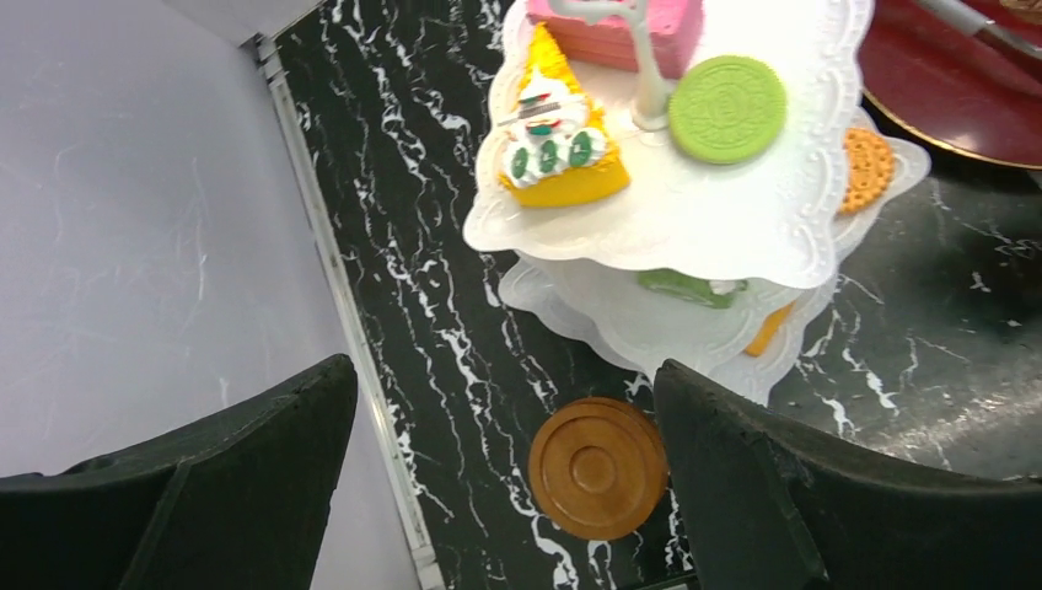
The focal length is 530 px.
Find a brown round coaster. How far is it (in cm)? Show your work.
Pixel: (599, 457)
Opposite edges: (593, 539), (601, 403)
Apparent size = √((601 - 593)² + (539 - 403)²) = 136 px
True size ≈ 11.0 cm
Depth = focal length × true size / apparent size = 530 × 11.0 / 136 = 42.9 cm
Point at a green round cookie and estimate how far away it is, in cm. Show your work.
Pixel: (729, 95)
Opposite edges: (669, 110), (785, 110)
Apparent size = 785 - 669 = 116 px
True size ≈ 4.3 cm
Depth = focal length × true size / apparent size = 530 × 4.3 / 116 = 19.6 cm
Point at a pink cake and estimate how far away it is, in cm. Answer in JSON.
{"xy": [599, 43], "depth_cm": 21.6}
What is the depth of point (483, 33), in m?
0.551
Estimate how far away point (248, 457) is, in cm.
8.7
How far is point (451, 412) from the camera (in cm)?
52.2
